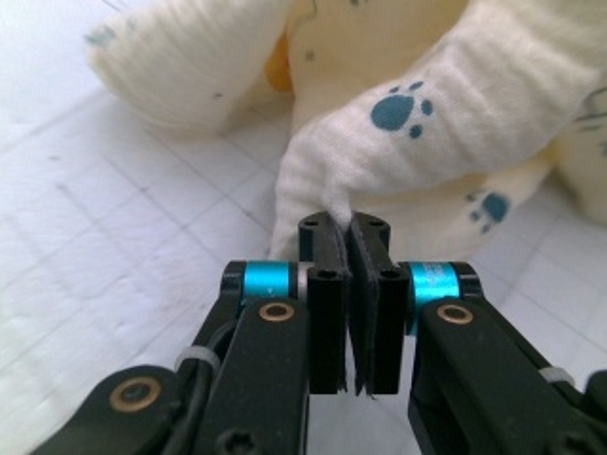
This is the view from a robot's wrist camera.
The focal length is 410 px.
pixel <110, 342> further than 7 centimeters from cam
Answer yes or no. yes
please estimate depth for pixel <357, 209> ~12.5 centimeters
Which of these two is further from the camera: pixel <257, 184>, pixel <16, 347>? pixel <257, 184>
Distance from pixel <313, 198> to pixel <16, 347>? ~9.8 centimeters
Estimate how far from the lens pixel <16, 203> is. ~14.7 centimeters
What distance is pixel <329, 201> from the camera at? ~11.1 centimeters
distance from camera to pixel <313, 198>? ~11.9 centimeters
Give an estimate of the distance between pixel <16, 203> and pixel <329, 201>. ~11.6 centimeters
